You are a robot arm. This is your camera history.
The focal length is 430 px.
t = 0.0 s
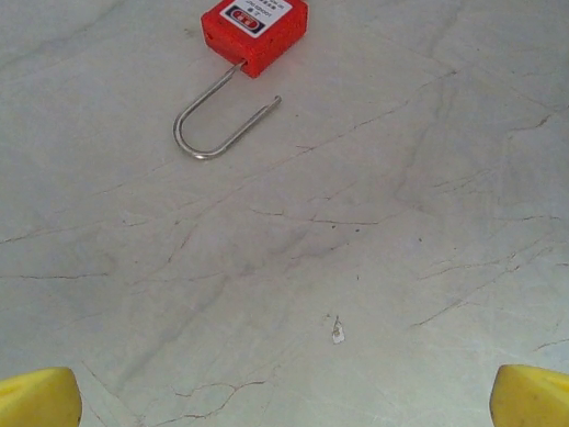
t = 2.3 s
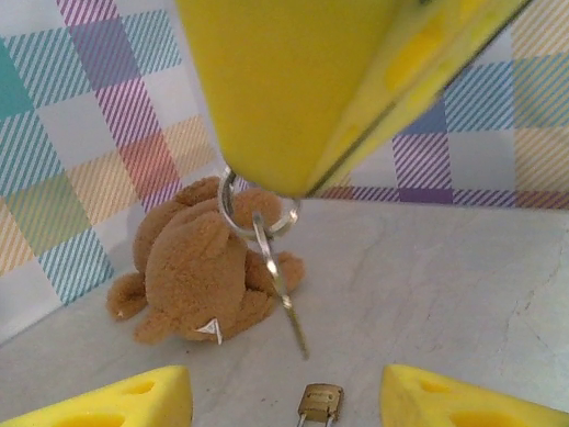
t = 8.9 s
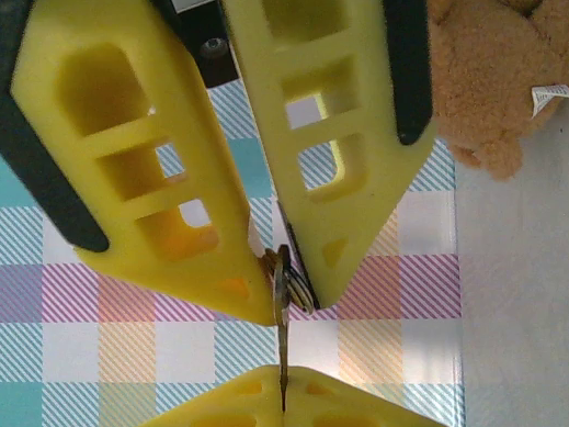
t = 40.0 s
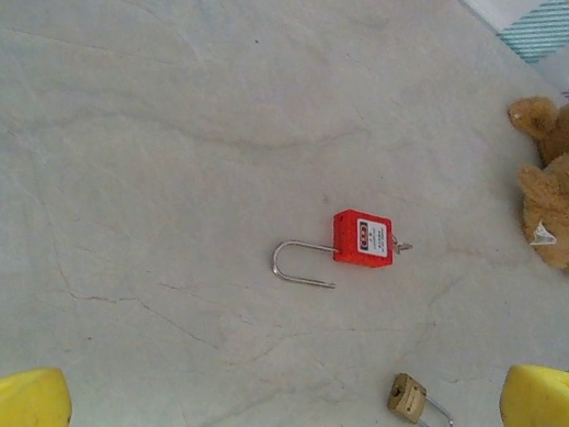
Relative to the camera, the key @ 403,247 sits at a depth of 372mm.
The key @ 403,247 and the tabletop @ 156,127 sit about 223mm from each other.
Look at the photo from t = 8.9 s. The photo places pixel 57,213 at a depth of 60mm.
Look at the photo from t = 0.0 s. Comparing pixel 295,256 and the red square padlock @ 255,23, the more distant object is the red square padlock @ 255,23.
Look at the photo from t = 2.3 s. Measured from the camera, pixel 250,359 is 396mm away.
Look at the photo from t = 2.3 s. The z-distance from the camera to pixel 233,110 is 62mm.
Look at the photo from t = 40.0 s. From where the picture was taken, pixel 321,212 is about 346mm away.
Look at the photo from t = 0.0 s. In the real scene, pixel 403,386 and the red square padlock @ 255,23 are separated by 190mm, point to point.
